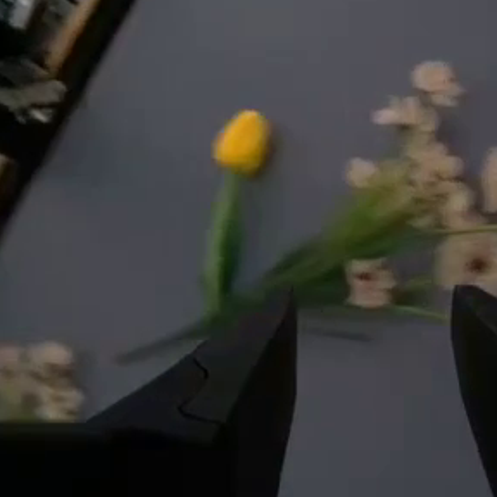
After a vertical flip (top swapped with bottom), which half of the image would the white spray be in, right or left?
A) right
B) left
A

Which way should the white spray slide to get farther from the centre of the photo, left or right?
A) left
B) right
B

